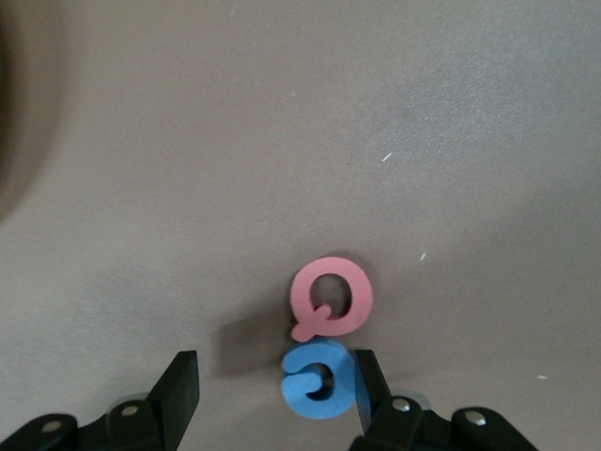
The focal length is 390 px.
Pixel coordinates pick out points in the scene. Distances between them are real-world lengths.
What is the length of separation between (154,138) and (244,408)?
0.402 feet

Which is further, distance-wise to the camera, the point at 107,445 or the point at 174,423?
the point at 174,423

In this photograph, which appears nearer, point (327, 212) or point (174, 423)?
point (174, 423)

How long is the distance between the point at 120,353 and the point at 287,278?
81mm

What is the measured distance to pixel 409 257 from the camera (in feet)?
0.516

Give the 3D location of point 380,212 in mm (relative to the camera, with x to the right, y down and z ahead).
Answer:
(33, -5, 158)

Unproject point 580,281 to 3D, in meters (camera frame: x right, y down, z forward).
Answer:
(0.112, 0.022, 0.152)

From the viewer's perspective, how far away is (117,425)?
0.104m

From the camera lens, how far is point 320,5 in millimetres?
158

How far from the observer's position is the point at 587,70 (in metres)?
0.150

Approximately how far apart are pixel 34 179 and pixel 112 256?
0.049 metres

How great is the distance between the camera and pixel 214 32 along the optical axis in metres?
0.161

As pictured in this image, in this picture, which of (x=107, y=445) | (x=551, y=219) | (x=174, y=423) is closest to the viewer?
(x=107, y=445)

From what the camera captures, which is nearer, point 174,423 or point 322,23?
point 174,423

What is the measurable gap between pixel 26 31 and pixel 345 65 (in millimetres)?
141

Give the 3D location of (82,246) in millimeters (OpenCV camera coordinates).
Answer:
(-96, 9, 168)

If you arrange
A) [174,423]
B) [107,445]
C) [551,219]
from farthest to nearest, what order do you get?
[551,219] → [174,423] → [107,445]

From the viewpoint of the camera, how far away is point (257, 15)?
160 mm

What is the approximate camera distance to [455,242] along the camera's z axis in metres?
0.156

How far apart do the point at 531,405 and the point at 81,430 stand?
0.536 feet

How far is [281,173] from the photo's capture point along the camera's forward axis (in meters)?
0.161

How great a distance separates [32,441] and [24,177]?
0.118 metres

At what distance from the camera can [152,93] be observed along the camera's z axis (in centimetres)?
16.4
